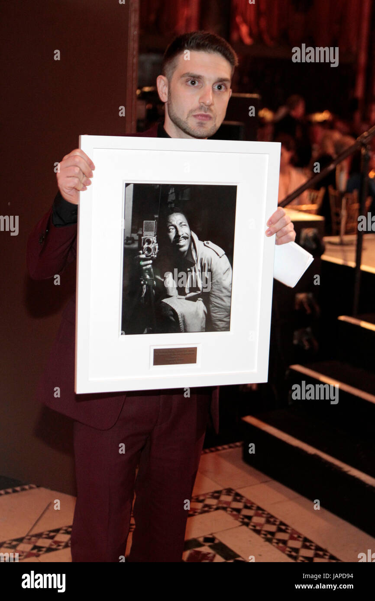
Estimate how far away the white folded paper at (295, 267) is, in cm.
189.9
